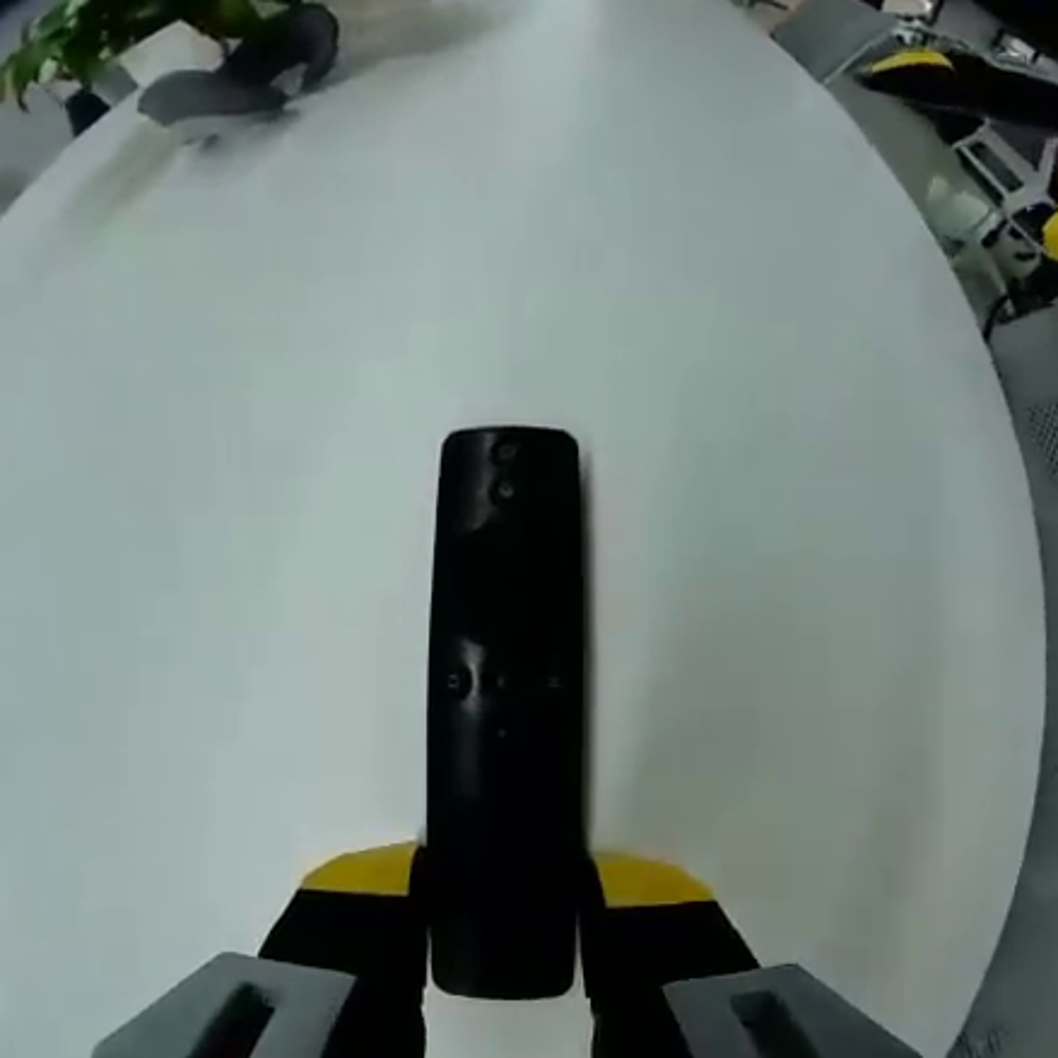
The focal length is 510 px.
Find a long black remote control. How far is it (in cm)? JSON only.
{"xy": [504, 849], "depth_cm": 10.3}
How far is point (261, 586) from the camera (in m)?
0.141
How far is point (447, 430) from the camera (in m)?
0.149
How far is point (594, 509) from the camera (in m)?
0.142
